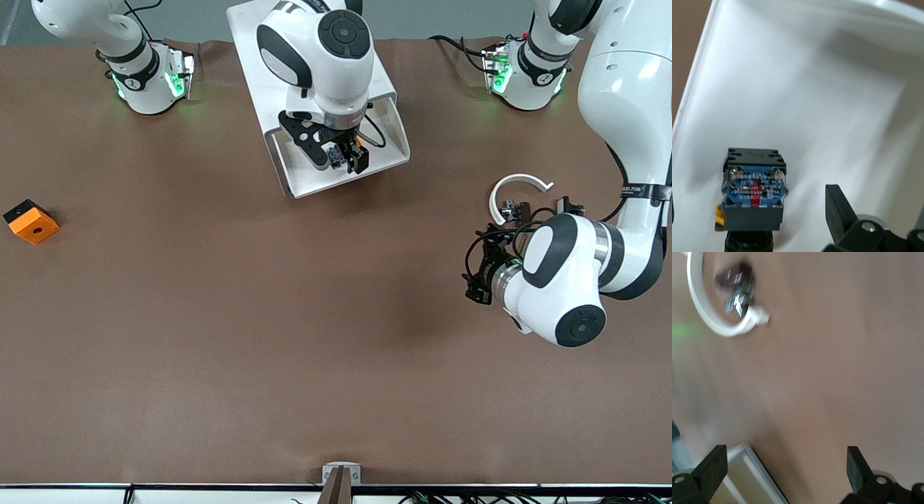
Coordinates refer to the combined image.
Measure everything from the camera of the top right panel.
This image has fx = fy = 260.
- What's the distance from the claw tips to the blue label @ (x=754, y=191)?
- I estimate 0.021m.
